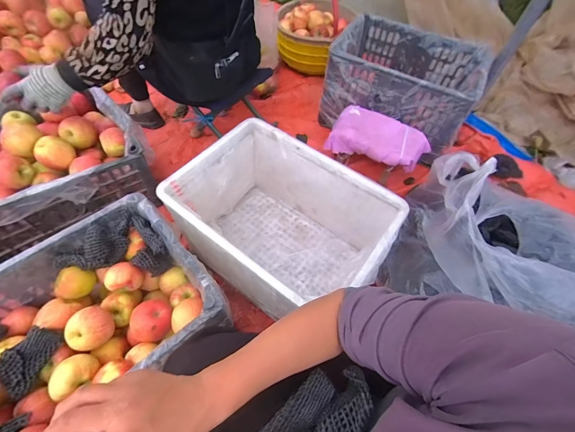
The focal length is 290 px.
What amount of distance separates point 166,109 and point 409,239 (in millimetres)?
1143

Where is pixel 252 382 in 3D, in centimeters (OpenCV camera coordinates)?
(-3.8, 17.9, 31.5)

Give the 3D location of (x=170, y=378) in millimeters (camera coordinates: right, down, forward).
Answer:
(-117, 162, 291)

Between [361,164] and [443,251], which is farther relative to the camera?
[361,164]

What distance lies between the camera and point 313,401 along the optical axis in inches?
14.74

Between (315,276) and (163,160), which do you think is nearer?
(315,276)

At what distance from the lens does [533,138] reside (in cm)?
133.1

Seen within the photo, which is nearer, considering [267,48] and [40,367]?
[40,367]

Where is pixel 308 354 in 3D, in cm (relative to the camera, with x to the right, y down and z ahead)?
(2.5, 16.7, 35.2)

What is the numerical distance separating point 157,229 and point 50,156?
35.6cm

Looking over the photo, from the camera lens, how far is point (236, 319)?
804 mm

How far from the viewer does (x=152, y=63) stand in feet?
2.715

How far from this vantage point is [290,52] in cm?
134.6

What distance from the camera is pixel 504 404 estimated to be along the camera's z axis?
0.178m

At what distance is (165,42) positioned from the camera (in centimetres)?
74.1

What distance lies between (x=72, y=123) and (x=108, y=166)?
17.8 cm

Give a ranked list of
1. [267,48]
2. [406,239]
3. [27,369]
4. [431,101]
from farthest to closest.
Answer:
[267,48] → [431,101] → [406,239] → [27,369]

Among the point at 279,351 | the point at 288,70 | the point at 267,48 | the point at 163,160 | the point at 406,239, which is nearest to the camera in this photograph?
the point at 279,351

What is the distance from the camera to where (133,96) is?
1.122 metres

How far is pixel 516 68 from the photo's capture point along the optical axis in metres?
1.334

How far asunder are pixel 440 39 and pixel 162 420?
1340 mm

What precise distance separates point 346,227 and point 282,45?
0.976m

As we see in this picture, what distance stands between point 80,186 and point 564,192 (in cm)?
167.6
